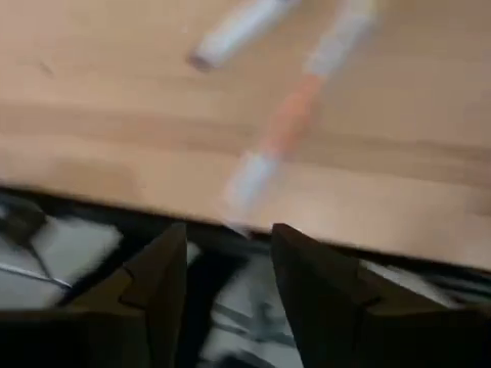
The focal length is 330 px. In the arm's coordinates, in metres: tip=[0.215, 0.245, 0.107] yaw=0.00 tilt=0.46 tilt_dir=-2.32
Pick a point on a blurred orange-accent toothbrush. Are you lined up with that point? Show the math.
Blurred orange-accent toothbrush: at (291, 118)
Going straight down, the gripper lands at: (285, 93)
Offset right in the image: about 0.006 m
Offset up in the image: about -0.015 m
Image right, in the arm's axes = (cos(yaw), sin(yaw)) = (cos(0.00), sin(0.00)) = (1.000, 0.000)
Image up, in the arm's axes = (-sin(yaw), cos(yaw)) = (0.000, 1.000)
Move = offset right * image right + offset up * image up = 0.006 * (1.000, 0.000) + (-0.015) * (0.000, 1.000) = (0.006, -0.015) m
Target = tip + move = (0.215, 0.245) + (0.006, -0.015) = (0.221, 0.230) m
Length of the move = sqrt(0.006^2 + (-0.015)^2) = 0.016 m
Lined up (within 0.02 m)? 0.016 < 0.02, so yes
